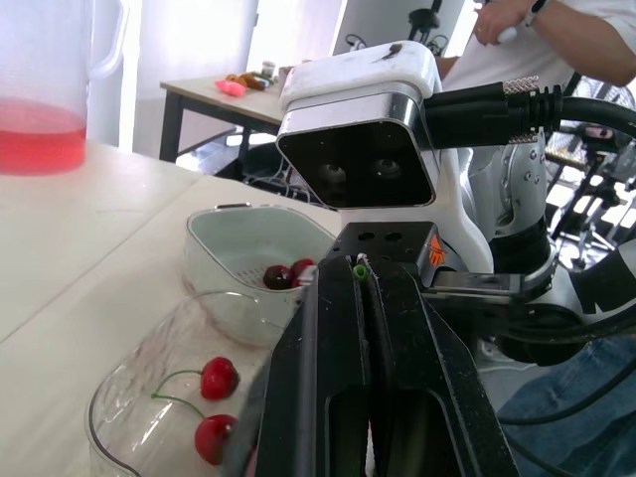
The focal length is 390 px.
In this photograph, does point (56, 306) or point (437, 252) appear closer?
point (437, 252)

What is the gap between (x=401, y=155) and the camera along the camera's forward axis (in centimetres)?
11.1

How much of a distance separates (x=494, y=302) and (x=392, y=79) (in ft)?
0.26

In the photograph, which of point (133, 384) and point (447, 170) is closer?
point (447, 170)

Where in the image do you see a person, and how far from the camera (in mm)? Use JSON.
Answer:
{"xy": [556, 34], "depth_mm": 895}

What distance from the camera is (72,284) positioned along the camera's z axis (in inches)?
14.71

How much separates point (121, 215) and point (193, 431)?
0.35m

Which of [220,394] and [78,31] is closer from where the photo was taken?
[220,394]

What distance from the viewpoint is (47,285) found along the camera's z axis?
0.36 metres

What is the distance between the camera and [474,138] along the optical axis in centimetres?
11.1

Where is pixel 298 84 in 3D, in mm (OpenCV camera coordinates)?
(-7, -47, 118)

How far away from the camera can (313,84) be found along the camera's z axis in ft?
0.38

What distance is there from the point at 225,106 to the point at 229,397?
1.15m

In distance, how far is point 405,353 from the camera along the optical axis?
6.2 centimetres

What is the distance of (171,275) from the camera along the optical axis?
0.42 m

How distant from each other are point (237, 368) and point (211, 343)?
0.103 feet

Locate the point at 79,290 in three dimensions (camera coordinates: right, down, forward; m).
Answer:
(-0.229, 0.047, 0.369)

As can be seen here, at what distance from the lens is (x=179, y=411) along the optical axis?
0.27 meters
